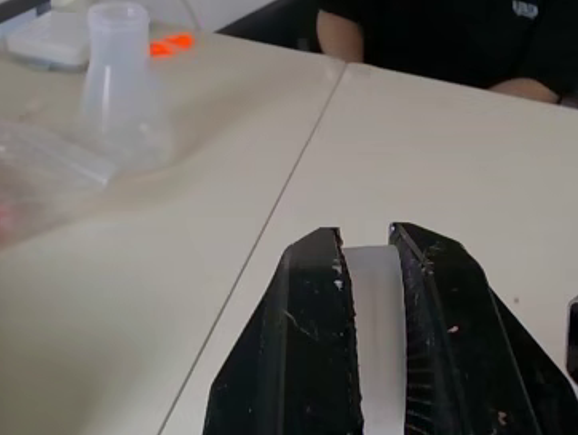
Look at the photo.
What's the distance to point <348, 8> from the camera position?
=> Its depth is about 1049 millimetres.
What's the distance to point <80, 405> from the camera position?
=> Its depth is about 353 millimetres.
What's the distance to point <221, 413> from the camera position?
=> Its depth is about 65 millimetres.
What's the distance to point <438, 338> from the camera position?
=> Its depth is about 69 millimetres.
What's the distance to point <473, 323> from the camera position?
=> Its depth is about 70 millimetres.
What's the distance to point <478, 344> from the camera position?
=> Its depth is about 68 millimetres.
